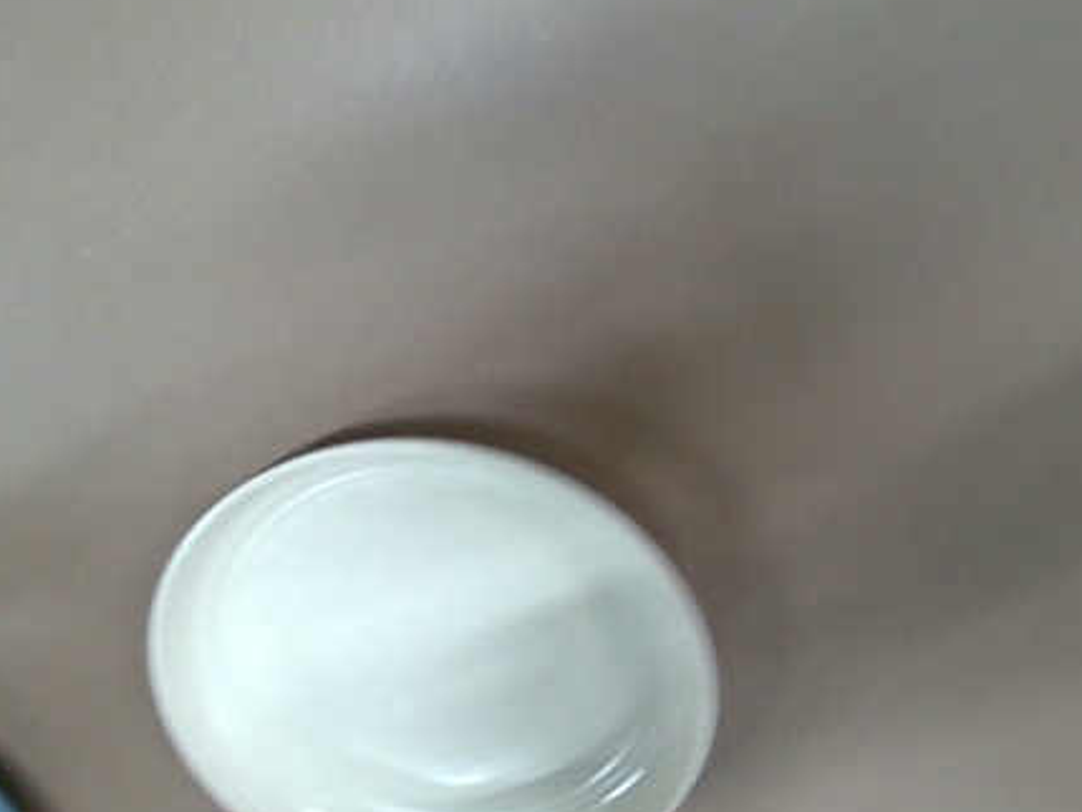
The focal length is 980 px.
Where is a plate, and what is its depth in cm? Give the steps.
Position in the image: (419, 639)
Endpoints: (150, 665), (715, 665)
Size in pixels = 715 − 150 = 565 px
Real size ≈ 20.4 cm
Depth = focal length × real size ÷ size in pixels = 980 × 20.4 ÷ 565 = 35.4 cm
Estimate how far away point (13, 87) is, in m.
0.282
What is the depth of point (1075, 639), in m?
0.343
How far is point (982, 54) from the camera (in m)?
0.257
